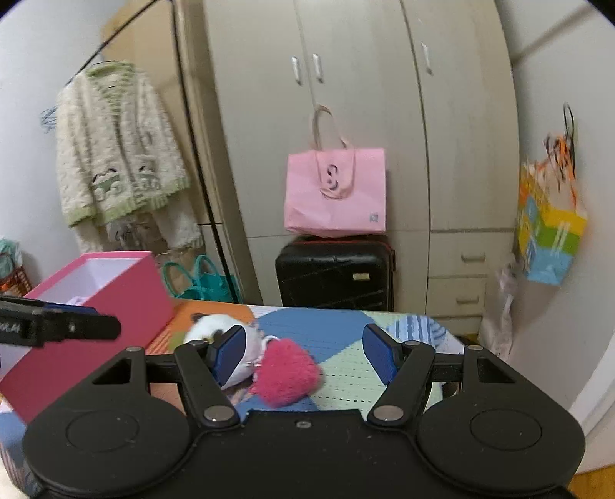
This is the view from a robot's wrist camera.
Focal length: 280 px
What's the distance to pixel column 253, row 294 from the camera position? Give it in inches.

53.3

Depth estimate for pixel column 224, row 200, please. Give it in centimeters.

125.9

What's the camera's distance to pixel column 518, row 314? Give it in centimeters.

81.7

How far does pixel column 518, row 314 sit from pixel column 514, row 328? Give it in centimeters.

5.9

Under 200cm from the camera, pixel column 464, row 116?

yes

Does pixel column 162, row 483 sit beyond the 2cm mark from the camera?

yes

